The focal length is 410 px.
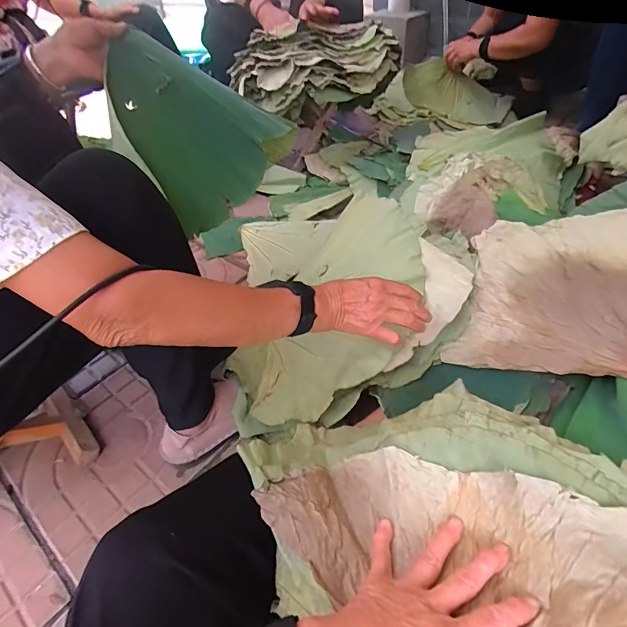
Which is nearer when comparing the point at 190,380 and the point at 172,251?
the point at 172,251

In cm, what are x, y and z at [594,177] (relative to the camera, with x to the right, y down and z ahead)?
(77.2, -37.4, 113.0)

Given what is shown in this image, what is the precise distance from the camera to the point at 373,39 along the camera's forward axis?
3.793 ft

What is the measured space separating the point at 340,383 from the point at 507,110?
159.3 cm

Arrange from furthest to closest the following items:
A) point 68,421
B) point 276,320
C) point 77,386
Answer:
point 77,386, point 68,421, point 276,320

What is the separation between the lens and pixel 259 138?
2.250 feet

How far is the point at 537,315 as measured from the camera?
0.609 metres

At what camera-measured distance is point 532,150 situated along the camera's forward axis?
1123 mm

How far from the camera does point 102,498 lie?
66.1 cm

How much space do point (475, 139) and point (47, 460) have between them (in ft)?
4.220

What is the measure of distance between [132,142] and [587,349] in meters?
0.729

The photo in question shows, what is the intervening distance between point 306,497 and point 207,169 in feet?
1.893

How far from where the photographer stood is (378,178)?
120.9 centimetres

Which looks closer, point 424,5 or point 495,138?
point 495,138

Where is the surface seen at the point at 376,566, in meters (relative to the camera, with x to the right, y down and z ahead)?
(0.052, 0.208, 0.339)

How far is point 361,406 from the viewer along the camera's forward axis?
0.615 meters

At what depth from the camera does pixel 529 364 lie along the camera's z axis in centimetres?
58.0

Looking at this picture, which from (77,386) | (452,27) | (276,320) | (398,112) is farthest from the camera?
(452,27)

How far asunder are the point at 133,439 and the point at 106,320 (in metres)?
0.448

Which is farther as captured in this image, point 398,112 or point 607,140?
point 398,112

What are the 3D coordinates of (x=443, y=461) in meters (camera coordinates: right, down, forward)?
(0.127, 0.145, 0.405)

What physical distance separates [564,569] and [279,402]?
1.204 feet

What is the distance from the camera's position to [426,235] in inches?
35.71
